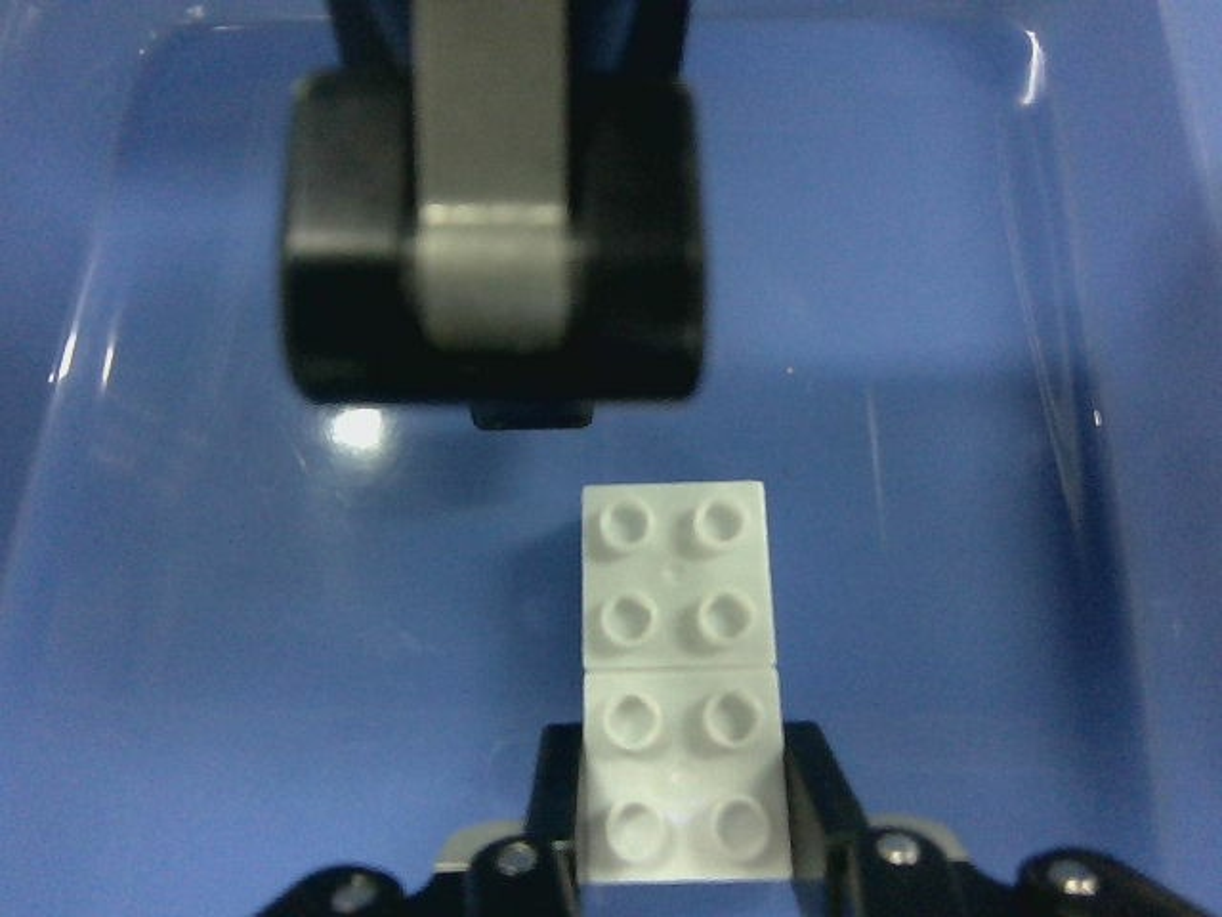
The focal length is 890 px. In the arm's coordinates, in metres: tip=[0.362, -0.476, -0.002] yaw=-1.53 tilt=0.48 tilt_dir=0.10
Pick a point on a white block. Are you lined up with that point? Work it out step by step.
White block: at (676, 587)
Going straight down, the gripper lands at: (680, 778)
Gap right in the picture ≈ 0.000 m
Gap up in the picture ≈ 0.029 m
Picture right, in the arm's axes = (cos(yaw), sin(yaw)) = (cos(-1.53), sin(-1.53)) = (0.041, -0.999)
Picture up, in the arm's axes = (-sin(yaw), cos(yaw)) = (0.999, 0.041)
Move = gap right × picture right + gap up × picture up = 0.000 × (0.041, -0.999) + 0.029 × (0.999, 0.041) = (0.029, 0.001) m
Target = tip + move = (0.362, -0.476) + (0.029, 0.001) = (0.391, -0.475) m
Distance to move = √(0.029² + 0.001²) = 0.029 m
Lined up (within 0.02 m)? 0.029 ≥ 0.02, so no
